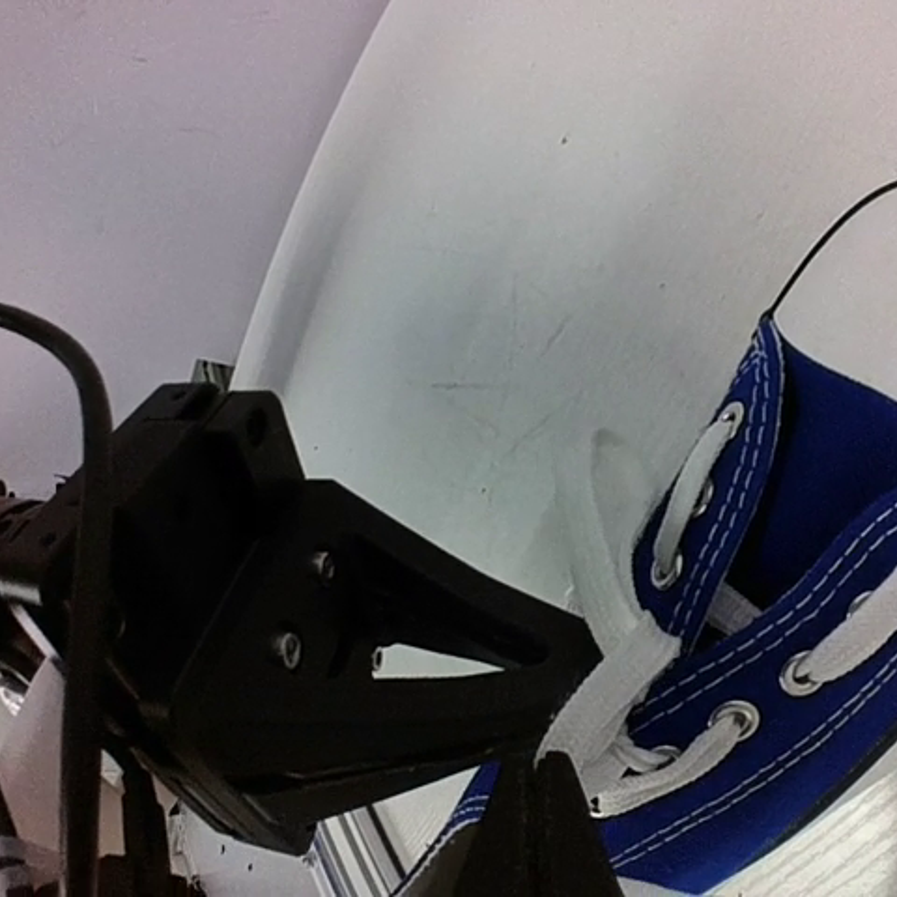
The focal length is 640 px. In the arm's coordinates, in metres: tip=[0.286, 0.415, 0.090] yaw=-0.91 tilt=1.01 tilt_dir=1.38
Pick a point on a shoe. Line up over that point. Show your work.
Shoe: at (854, 550)
Going straight down, the gripper lands at: (671, 737)
Gap right in the image ≈ 0.035 m
Gap up in the image ≈ 0.034 m
Image right, in the arm's axes = (cos(yaw), sin(yaw)) = (cos(-0.91), sin(-0.91)) = (0.614, -0.790)
Image up, in the arm's axes = (-sin(yaw), cos(yaw)) = (0.790, 0.614)
Move = gap right * image right + gap up * image up = 0.035 * (0.614, -0.790) + 0.034 * (0.790, 0.614) = (0.048, -0.007) m
Target = tip + move = (0.286, 0.415) + (0.048, -0.007) = (0.334, 0.408) m
Distance to move = sqrt(0.048^2 + (-0.007)^2) = 0.049 m
Lined up to begin with (within 0.02 m)? 0.049 >= 0.02, so no
